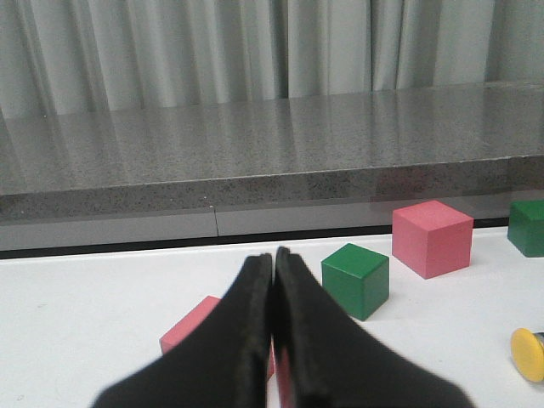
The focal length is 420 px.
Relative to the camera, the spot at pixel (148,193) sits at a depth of 0.545 m.
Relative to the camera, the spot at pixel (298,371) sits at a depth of 0.069 m.
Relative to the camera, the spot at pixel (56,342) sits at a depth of 0.417 m.
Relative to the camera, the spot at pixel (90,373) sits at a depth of 0.375 m.
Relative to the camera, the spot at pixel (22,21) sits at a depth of 1.104 m.
